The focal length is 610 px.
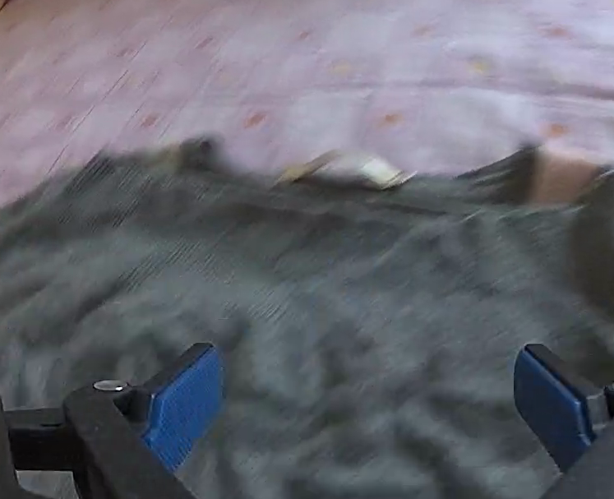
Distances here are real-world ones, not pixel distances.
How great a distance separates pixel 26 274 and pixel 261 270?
5.49 inches

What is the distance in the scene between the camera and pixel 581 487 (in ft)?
0.210

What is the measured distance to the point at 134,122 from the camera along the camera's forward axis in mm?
386

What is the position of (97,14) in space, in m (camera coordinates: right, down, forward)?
(-0.206, -0.221, 0.535)

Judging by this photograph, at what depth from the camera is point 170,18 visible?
0.471 m

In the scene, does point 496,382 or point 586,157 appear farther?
point 586,157

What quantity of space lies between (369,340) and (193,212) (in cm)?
11.9

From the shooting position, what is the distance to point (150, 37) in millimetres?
462

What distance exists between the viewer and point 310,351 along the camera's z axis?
23.2cm

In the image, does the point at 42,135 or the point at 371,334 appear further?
the point at 42,135

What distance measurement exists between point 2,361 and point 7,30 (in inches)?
18.95

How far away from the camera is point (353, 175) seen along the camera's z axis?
278mm

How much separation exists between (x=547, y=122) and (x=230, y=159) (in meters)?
0.166

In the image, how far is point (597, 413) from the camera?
9.4cm

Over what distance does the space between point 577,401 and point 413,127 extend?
216mm

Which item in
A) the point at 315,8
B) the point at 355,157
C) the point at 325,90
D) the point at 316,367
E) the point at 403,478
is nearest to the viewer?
the point at 403,478

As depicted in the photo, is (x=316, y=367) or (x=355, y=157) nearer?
(x=316, y=367)

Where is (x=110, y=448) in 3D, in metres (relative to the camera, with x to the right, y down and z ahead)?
(-0.028, 0.028, 0.079)

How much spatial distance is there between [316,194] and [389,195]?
0.110ft

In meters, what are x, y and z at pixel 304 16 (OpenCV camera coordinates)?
(-0.004, -0.161, 0.404)

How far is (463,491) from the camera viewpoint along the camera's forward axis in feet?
0.585

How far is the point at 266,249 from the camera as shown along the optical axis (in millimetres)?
269

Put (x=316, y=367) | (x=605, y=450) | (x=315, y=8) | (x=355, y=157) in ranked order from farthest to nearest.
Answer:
1. (x=315, y=8)
2. (x=355, y=157)
3. (x=316, y=367)
4. (x=605, y=450)
